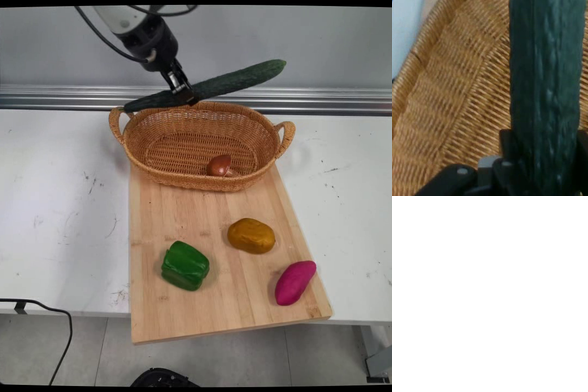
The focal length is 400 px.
est. distance the cucumber at (549, 41) to pixel (504, 111): 23.3 cm.
est. distance pixel (506, 142) to the basket at (439, 120): 22.2 cm.
est. distance pixel (571, 61) to pixel (401, 50): 27.9 cm.
est. distance pixel (455, 54) to pixel (422, 2): 7.4 cm.
the basket at (439, 120) camera range: 37.3 cm.
camera depth of pixel (506, 142): 15.8 cm.
the cucumber at (549, 41) depth (from camera): 14.3 cm.
distance camera to pixel (571, 61): 14.8 cm.
